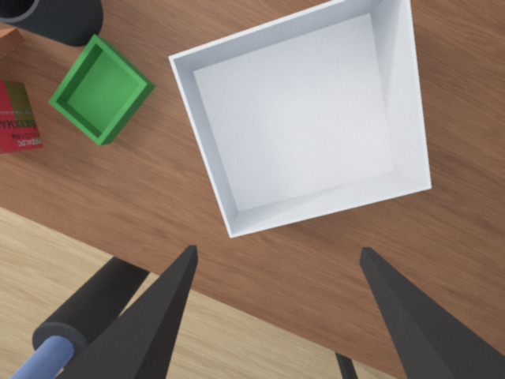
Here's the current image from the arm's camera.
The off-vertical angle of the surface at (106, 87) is 90°.
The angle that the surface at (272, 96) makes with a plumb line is 90°.
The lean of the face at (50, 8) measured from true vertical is 0°.
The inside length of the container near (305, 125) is 20.0 cm.
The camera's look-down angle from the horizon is 74°.
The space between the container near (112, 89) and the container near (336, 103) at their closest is 4.6 cm.
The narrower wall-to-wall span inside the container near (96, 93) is 5.9 cm.
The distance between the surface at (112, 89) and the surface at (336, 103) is 26.1 cm.
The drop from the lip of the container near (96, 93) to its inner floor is 1.8 cm.
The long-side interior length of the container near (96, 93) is 8.2 cm.
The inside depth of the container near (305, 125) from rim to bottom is 6.9 cm.
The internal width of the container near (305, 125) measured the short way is 17.7 cm.
